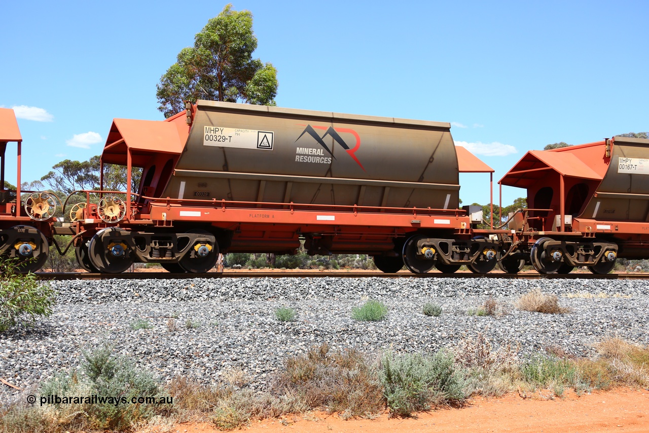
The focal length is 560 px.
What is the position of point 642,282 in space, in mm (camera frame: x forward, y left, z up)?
(14477, -8175, -1707)

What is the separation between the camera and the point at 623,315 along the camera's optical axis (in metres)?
9.75

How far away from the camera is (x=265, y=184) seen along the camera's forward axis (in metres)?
13.5

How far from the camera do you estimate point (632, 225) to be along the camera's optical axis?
17.0m

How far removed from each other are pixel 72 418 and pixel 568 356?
593 cm

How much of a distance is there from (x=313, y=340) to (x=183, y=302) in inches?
149

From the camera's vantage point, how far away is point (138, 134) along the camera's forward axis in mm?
12609

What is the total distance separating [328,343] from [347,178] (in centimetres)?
751

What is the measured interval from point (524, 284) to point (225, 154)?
757 centimetres

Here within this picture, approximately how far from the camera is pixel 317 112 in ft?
45.7

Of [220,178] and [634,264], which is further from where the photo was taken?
[634,264]

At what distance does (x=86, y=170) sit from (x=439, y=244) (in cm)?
4180

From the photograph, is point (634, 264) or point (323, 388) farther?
point (634, 264)

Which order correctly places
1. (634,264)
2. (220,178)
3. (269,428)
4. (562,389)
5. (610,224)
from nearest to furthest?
(269,428) < (562,389) < (220,178) < (610,224) < (634,264)

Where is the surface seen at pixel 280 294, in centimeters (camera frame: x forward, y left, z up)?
(1085, 85, -150)

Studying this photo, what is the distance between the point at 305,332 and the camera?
297 inches

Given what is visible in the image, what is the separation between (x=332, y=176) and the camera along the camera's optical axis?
1405cm

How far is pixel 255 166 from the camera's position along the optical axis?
525 inches

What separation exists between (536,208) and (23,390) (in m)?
16.9

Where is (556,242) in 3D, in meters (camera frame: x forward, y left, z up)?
(16.19, -6.68, -0.76)

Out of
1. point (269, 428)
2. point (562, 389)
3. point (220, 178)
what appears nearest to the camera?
point (269, 428)

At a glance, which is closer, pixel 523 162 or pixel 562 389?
pixel 562 389

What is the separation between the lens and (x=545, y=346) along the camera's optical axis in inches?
301
